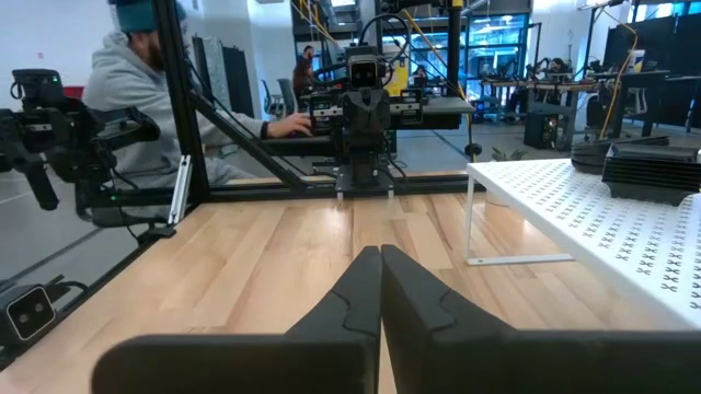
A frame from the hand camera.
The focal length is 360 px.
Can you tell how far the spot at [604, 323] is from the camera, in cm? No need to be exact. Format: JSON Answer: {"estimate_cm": 36}
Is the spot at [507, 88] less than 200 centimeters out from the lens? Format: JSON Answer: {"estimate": false}
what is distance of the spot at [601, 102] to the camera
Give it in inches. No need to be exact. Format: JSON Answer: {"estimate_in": 159}
